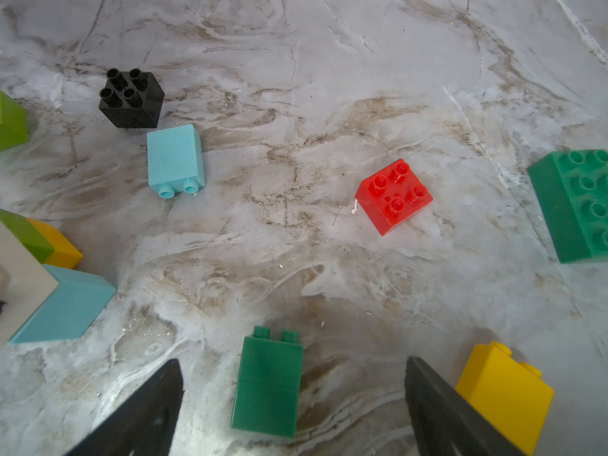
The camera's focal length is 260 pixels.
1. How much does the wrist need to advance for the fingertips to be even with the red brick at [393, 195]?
0.084 meters
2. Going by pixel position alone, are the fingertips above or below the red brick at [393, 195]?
Below
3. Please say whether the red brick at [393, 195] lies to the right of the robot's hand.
Yes
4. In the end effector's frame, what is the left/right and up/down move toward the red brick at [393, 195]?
0.058 meters to the right, 0.034 meters up
